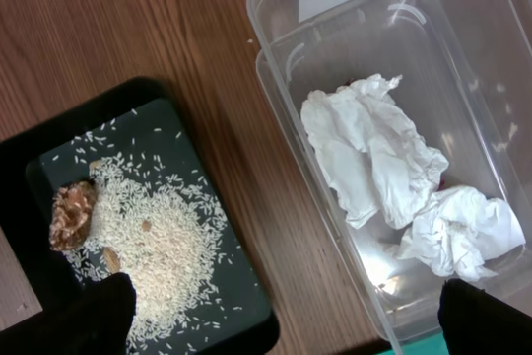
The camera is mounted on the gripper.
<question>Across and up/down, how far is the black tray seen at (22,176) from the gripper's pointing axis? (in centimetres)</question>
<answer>26.4 centimetres to the left and 6.3 centimetres down.</answer>
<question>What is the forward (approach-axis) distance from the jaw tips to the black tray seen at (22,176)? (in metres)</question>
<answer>0.211 metres.</answer>
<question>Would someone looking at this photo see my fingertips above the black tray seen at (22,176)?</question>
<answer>No.</answer>
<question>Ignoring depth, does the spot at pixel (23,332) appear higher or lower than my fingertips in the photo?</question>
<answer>Lower.</answer>
